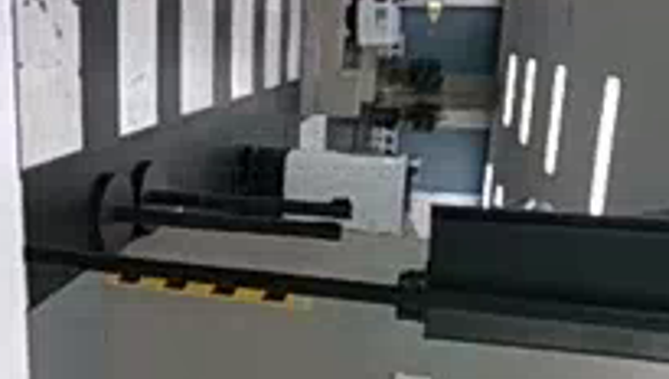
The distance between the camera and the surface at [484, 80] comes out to 13.2 meters.
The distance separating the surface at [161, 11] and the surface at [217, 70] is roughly 1.0 meters.
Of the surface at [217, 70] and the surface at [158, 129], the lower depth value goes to the surface at [158, 129].
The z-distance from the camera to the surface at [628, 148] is 5.8 meters.
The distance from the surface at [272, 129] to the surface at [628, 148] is 2.7 meters.
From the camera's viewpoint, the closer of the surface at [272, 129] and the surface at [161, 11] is the surface at [161, 11].
